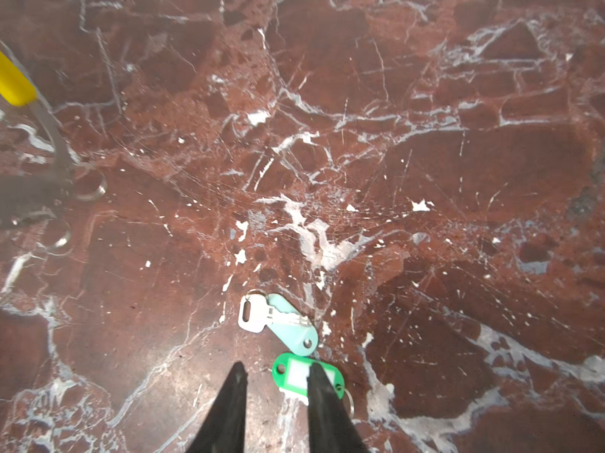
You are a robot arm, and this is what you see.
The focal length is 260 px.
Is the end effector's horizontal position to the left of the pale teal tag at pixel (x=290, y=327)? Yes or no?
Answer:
Yes
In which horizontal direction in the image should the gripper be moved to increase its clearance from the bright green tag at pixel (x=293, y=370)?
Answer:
Left
